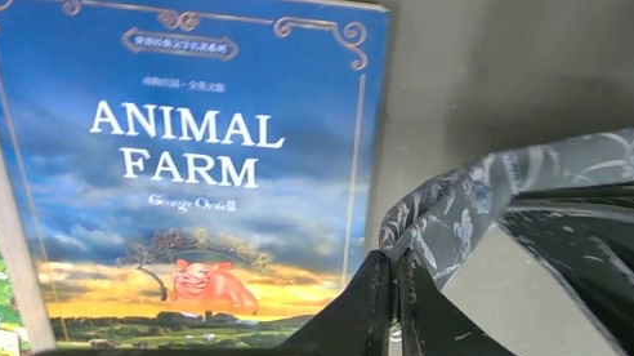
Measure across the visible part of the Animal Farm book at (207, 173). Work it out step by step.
Actual size ≈ 14.5 cm
Edge pixels: (2, 151), (368, 191)
Size in the image = √((368 − 2)² + (191 − 151)²) = 368 px
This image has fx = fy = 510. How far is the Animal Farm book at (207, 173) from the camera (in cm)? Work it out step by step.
Depth = focal length × actual size ÷ size in the image = 510 × 14.5 ÷ 368 = 20.1 cm
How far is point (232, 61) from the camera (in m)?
0.184
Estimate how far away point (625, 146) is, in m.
0.210
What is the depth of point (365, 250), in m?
0.241
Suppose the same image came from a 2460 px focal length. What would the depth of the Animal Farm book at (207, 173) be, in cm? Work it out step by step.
Depth = focal length × actual size ÷ size in the image = 2460 × 14.5 ÷ 368 = 96.9 cm
